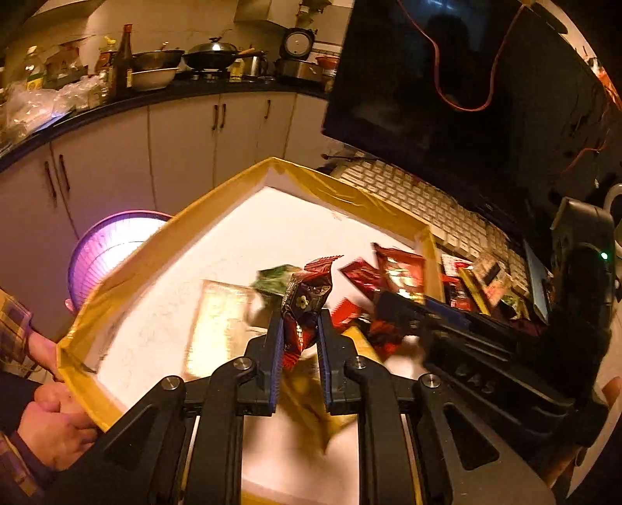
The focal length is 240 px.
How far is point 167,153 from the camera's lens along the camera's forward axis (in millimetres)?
798

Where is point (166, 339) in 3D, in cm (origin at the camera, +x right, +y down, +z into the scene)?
(-9.2, 5.8, 13.9)

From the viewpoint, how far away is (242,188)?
0.256m

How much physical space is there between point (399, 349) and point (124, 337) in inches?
8.44

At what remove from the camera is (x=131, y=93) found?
1.712ft

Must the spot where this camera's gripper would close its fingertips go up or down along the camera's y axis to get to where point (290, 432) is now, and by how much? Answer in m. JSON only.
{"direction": "down", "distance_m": 0.074}

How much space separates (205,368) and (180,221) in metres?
0.114

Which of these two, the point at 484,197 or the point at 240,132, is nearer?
the point at 484,197

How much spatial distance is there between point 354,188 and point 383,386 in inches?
10.23

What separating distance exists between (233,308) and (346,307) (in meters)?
0.095

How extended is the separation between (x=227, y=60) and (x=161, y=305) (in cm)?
138.6

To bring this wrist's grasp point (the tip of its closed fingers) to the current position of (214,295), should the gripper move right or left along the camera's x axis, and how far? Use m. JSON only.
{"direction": "left", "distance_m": 0.062}

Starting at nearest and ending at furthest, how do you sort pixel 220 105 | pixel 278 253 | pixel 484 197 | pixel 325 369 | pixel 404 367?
1. pixel 325 369
2. pixel 404 367
3. pixel 278 253
4. pixel 484 197
5. pixel 220 105

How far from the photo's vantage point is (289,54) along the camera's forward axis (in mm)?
1313

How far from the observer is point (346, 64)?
306 mm

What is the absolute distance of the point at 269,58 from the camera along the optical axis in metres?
1.382

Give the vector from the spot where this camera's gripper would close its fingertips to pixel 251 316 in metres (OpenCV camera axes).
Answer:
(-0.035, 0.008, 0.034)

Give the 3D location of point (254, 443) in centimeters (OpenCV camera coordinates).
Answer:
(-2.7, 11.1, 10.8)

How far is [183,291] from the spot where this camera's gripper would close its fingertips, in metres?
0.100

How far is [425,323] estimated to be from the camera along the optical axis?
0.115 meters

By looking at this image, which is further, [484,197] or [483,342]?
[484,197]

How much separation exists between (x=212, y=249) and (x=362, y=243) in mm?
166

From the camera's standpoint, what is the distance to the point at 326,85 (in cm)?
139.1

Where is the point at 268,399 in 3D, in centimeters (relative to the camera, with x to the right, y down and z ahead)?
(-1.0, 4.5, 6.6)

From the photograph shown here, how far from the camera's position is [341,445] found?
0.381 ft

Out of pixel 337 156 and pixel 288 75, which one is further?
pixel 288 75

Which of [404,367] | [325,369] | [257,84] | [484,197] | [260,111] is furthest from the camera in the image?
[260,111]
